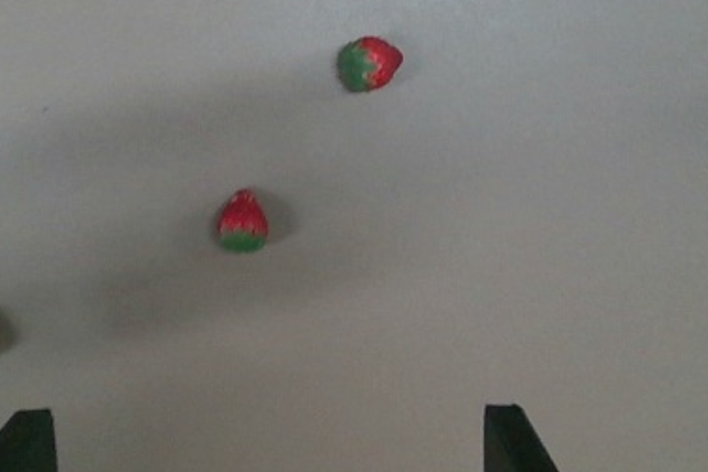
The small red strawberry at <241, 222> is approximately 28 millimetres in width.
